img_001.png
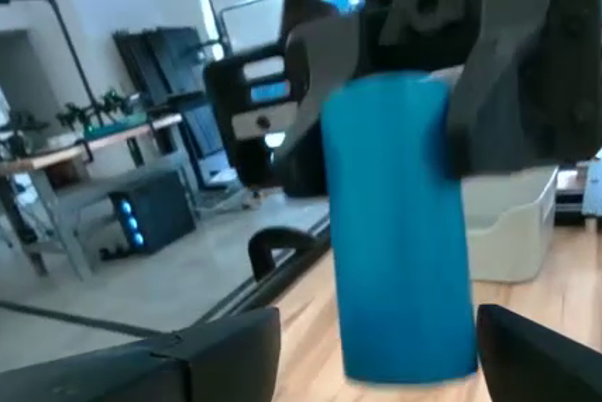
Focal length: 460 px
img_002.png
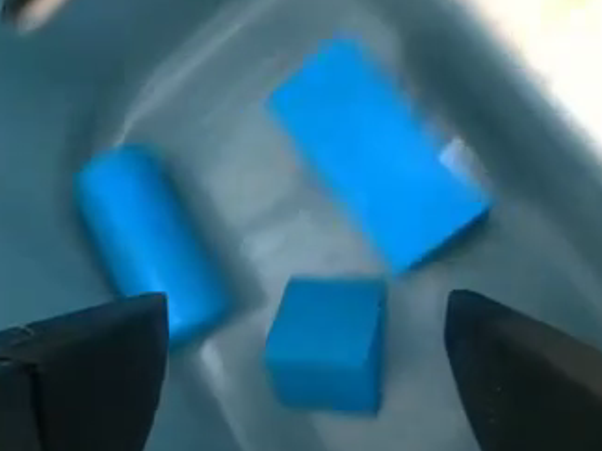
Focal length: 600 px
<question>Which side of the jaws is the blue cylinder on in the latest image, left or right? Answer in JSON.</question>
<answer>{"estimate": "left"}</answer>
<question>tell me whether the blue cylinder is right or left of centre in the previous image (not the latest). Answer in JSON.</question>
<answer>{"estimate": "right"}</answer>
